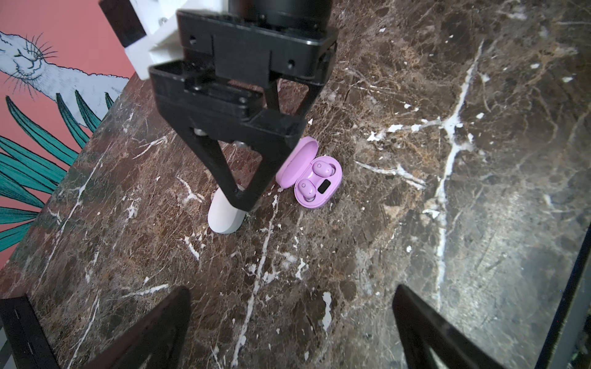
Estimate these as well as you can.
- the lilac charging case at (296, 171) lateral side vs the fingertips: right
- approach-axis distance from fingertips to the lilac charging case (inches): 5.7
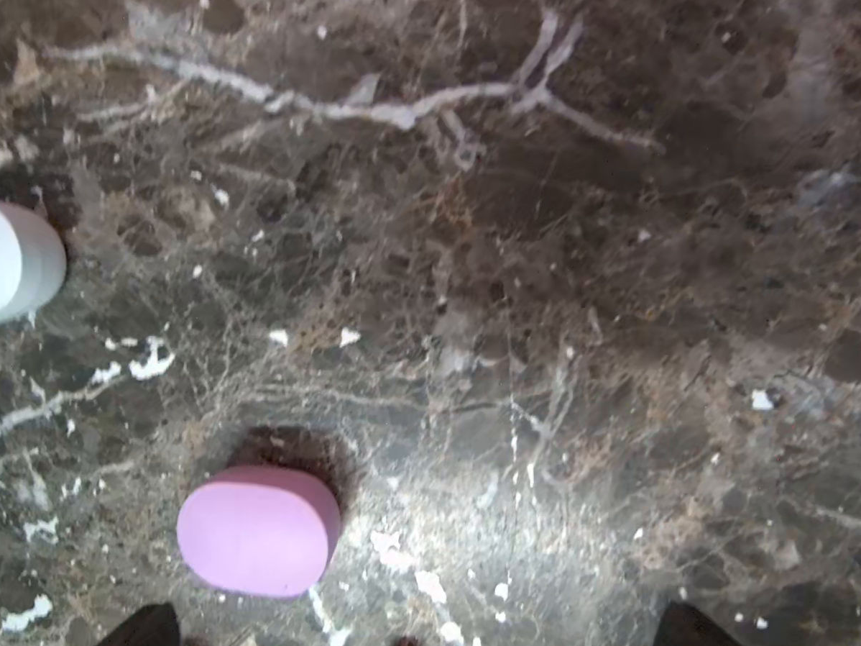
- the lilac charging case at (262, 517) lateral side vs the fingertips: left
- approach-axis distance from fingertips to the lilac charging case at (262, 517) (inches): 2.8
